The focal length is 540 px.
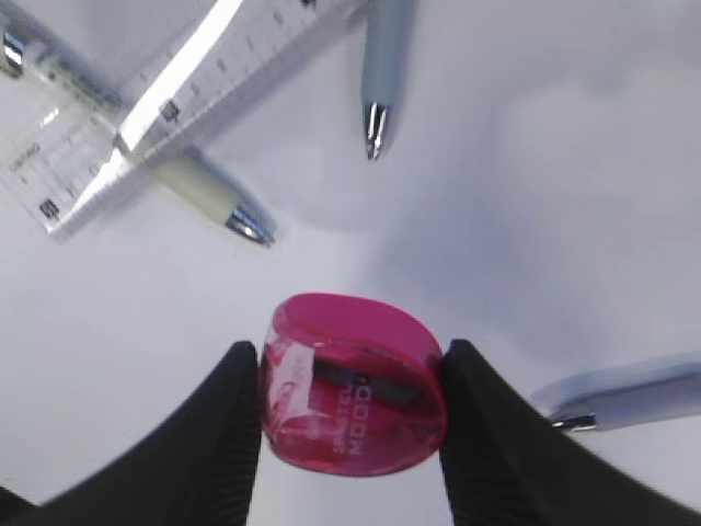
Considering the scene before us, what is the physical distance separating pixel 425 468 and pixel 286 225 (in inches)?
4.30

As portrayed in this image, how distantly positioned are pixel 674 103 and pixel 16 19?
0.19m

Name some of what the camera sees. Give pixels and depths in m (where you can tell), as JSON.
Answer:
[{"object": "pink pencil sharpener", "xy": [353, 384], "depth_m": 0.105}, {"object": "clear ruler", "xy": [165, 99]}]

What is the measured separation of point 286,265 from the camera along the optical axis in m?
0.18

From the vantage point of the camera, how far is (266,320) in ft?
0.63

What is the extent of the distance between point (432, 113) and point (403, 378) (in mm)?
90

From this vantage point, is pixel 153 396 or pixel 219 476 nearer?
pixel 219 476

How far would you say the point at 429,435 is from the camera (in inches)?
4.20

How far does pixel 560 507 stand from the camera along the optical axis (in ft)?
0.20

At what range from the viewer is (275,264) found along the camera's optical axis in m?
0.18

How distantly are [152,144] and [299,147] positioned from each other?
44mm

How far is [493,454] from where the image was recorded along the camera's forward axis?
79 millimetres

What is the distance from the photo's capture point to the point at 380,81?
15.2cm

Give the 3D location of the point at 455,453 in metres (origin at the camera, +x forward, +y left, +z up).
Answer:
(0.101, -0.019, -0.039)

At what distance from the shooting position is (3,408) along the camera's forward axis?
8.29 inches

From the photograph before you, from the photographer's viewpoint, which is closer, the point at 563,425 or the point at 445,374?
the point at 445,374

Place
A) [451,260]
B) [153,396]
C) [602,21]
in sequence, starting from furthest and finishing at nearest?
1. [153,396]
2. [451,260]
3. [602,21]

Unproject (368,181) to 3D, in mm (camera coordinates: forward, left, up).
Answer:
(172, -5, 20)
